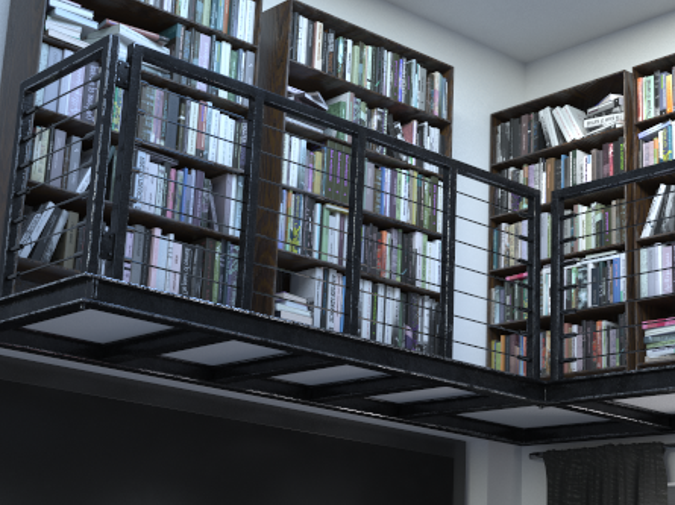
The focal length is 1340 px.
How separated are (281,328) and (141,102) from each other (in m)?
1.18

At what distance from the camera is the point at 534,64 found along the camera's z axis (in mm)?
7388

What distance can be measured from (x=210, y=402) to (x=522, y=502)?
191 centimetres

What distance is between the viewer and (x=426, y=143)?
21.0 feet

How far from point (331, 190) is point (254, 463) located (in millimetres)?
1241

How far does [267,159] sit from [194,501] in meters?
1.48

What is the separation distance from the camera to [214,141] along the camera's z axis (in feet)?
18.1

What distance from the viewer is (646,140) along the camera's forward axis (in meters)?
6.41

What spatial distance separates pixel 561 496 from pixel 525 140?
5.92ft

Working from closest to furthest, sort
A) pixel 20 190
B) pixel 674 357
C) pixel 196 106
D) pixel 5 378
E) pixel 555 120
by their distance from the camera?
pixel 20 190
pixel 5 378
pixel 196 106
pixel 674 357
pixel 555 120

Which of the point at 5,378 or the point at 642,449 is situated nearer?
the point at 5,378

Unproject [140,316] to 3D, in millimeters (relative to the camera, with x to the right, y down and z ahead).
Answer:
(-642, 207, 4350)

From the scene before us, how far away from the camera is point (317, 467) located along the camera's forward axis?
20.0ft

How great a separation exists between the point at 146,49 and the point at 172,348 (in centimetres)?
110

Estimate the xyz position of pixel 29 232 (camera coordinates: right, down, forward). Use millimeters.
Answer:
(-1129, -72, 4883)

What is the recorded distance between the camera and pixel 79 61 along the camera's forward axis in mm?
4588

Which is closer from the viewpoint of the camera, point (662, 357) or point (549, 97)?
point (662, 357)

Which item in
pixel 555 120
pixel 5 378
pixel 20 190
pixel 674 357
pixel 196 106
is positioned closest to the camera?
pixel 20 190

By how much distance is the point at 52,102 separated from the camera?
503cm

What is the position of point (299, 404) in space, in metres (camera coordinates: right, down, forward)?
(-0.17, 0.67, 5.93)

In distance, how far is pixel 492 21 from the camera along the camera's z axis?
695 centimetres

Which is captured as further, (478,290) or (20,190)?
(478,290)

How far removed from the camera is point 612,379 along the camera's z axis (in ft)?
17.7
